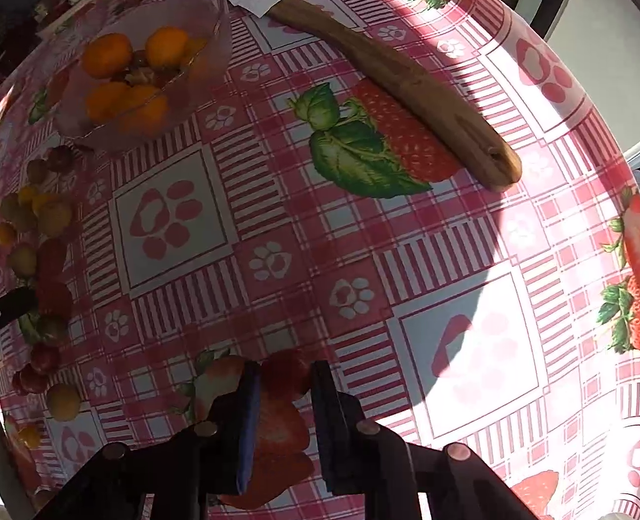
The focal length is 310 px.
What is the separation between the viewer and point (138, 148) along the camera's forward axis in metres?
0.16

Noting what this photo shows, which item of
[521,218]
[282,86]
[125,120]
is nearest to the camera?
[125,120]

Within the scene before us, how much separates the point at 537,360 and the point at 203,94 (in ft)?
0.73

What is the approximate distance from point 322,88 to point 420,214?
0.296 ft

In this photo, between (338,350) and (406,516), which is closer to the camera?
(406,516)

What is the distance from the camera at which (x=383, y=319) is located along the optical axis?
13.1cm

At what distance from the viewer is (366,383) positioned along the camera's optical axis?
12.6cm

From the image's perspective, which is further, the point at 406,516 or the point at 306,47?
the point at 306,47

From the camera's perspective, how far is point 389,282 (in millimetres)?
134

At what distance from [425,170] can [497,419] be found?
128mm

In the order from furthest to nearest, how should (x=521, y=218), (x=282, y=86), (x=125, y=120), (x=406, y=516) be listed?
(x=282, y=86) → (x=521, y=218) → (x=125, y=120) → (x=406, y=516)

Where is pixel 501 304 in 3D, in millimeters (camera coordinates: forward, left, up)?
(127, -89, -19)

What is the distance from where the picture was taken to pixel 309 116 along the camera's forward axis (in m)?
0.15

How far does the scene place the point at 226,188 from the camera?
148 mm

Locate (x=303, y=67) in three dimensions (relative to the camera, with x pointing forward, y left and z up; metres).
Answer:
(0.161, 0.006, 0.119)

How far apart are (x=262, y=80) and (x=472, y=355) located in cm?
18.9

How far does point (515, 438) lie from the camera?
0.370 feet

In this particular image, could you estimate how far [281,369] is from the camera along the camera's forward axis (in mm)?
111

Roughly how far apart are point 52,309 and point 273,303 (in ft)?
0.53

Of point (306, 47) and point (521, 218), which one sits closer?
point (521, 218)

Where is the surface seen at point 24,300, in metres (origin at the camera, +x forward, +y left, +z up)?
(0.132, 0.199, -0.021)

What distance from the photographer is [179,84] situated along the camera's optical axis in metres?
0.12

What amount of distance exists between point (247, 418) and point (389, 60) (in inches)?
7.42
